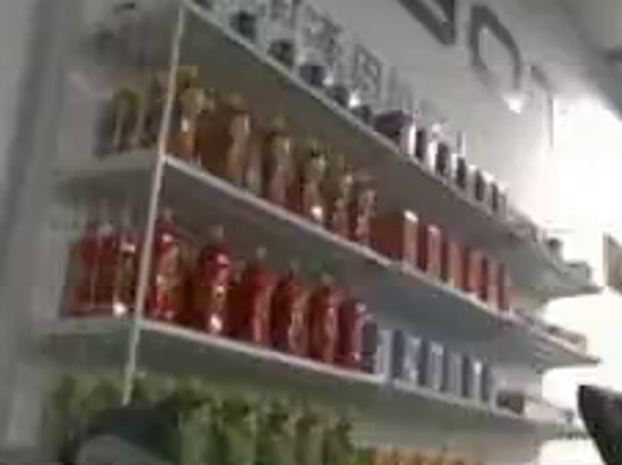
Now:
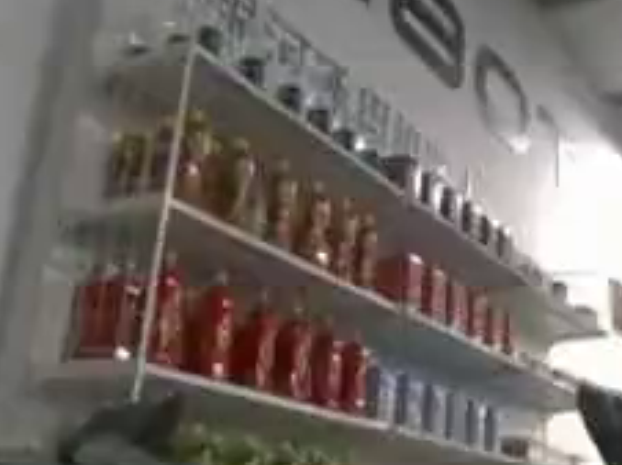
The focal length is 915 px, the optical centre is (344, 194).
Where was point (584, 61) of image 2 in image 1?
[578, 18]
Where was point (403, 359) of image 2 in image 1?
[399, 315]
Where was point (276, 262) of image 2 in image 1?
[271, 219]
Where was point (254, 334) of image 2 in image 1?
[250, 290]
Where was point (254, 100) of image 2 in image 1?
[247, 56]
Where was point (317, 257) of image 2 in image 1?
[313, 213]
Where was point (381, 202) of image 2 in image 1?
[376, 159]
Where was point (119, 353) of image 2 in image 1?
[116, 309]
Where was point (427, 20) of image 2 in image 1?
out of view
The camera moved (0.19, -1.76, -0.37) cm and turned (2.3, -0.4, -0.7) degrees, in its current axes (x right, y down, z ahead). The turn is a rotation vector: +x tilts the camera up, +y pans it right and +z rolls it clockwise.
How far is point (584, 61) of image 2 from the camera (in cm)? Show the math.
In image 1: (578, 18)
Lens distortion: small
Corrected for the turn = (578, 18) rotated by (-2.3, 0.4, 0.7) degrees = (585, 58)
Disparity in y = 58 - 61 = -3 px, too small to triangulate
Estimated depth ~ 534.3 cm
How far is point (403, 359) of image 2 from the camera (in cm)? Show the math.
In image 1: (399, 315)
Lens distortion: small
Corrected for the turn = (399, 315) rotated by (-2.3, 0.4, 0.7) degrees = (404, 353)
Disparity in y = 353 - 359 = -6 px, too small to triangulate
Estimated depth ~ 284.2 cm
